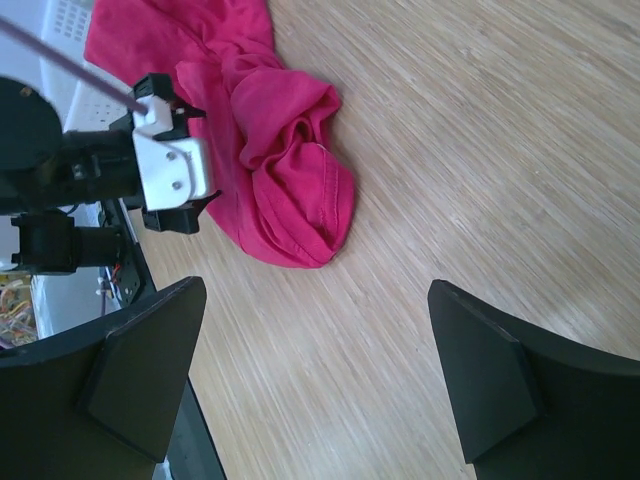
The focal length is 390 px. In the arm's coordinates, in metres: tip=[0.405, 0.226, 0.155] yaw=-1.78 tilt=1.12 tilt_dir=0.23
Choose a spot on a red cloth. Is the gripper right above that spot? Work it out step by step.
Red cloth: pixel (283, 207)
Going straight down, the gripper lands at: (459, 279)
Error right in the image ~ -0.136 m
Error up in the image ~ 0.058 m
Image right, in the arm's axes = (cos(yaw), sin(yaw)) = (cos(-1.78), sin(-1.78)) = (-0.208, -0.978)
Image up, in the arm's axes = (-sin(yaw), cos(yaw)) = (0.978, -0.208)
Move = error right * image right + error up * image up = -0.136 * (-0.208, -0.978) + 0.058 * (0.978, -0.208) = (0.085, 0.121) m
New position = tip + move = (0.405, 0.226) + (0.085, 0.121) = (0.490, 0.347) m
Length of the move = sqrt(0.085**2 + 0.121**2) = 0.148 m
Lined up (within 0.02 m)? 0.148 >= 0.02, so no
